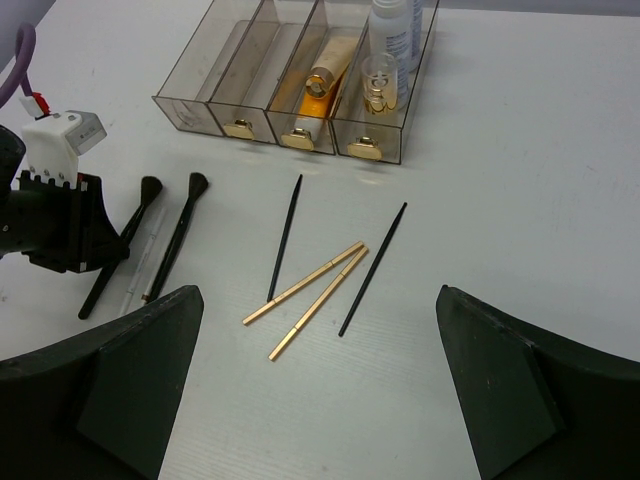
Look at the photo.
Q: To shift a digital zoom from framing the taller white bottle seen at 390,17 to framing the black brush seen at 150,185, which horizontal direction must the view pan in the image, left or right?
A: Left.
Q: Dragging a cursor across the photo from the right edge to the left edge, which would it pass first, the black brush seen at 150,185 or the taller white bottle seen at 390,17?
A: The taller white bottle.
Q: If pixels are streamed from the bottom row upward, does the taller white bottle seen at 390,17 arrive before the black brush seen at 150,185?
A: No.
